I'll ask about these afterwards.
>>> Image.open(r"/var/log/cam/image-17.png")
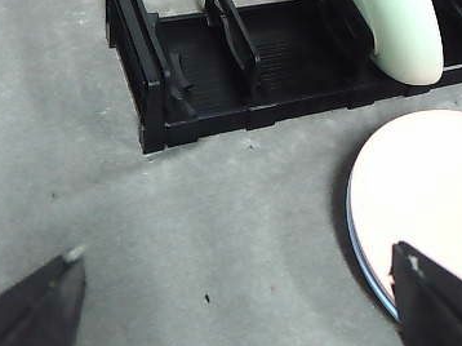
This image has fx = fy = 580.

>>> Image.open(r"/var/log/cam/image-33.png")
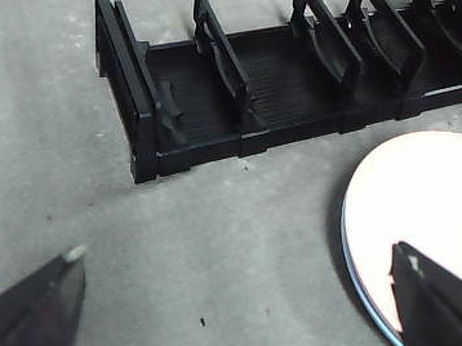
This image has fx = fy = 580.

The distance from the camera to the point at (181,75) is 480 millimeters.
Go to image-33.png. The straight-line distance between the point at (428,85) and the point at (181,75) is 213 millimeters.
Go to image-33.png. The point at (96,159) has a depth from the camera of 434 millimeters.
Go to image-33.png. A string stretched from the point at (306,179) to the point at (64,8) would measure 261 millimeters.
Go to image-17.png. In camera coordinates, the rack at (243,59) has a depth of 416 millimeters.
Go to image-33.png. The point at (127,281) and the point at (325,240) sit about 143 millimeters from each other.
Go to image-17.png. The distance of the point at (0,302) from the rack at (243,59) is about 336 millimeters.
